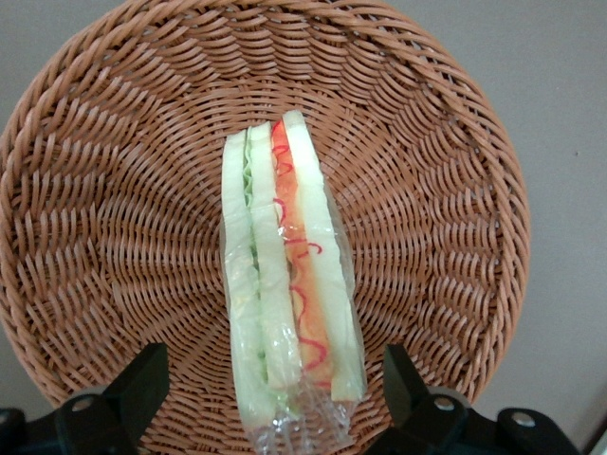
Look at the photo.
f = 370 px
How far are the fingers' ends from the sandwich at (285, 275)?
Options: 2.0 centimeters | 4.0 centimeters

4.0 centimeters

